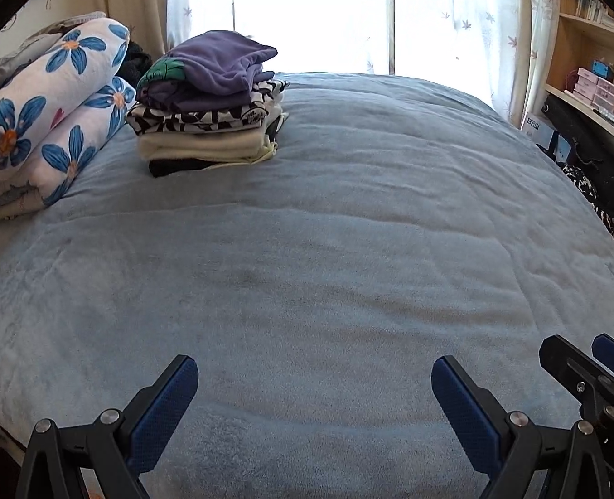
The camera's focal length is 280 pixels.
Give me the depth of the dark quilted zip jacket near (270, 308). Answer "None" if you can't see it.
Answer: None
hey which is further back, the spot at (396, 478) or the blue bed cover near (313, 253)
Answer "None" if you can't see it.
Answer: the blue bed cover near (313, 253)
Give me the depth of the spot at (485, 96).
Answer: about 105 centimeters
